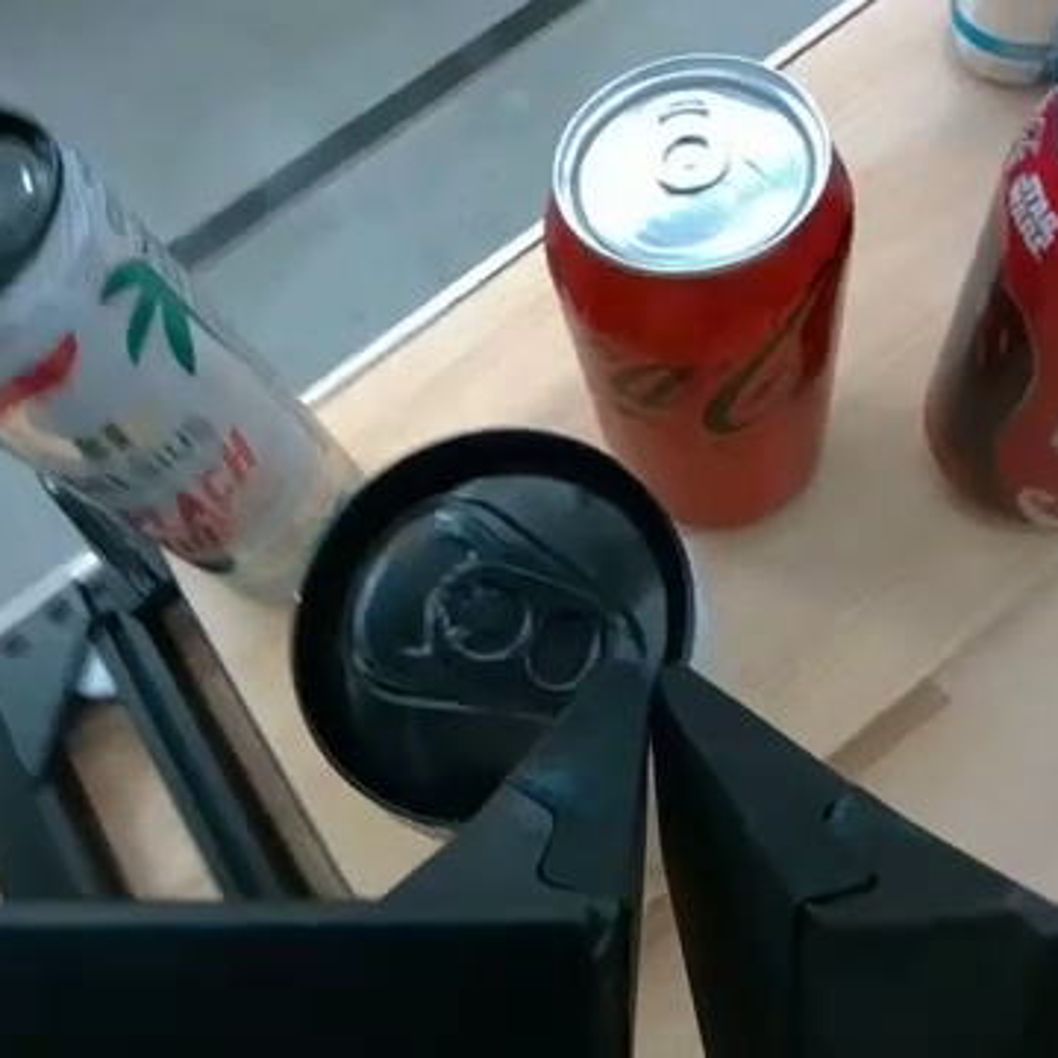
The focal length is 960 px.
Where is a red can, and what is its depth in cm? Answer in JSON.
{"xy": [700, 210], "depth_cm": 18.0}
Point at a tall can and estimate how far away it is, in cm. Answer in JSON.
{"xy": [1, 292], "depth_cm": 16.6}
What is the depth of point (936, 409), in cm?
26.2
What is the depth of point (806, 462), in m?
0.263
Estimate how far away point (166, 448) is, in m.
0.211
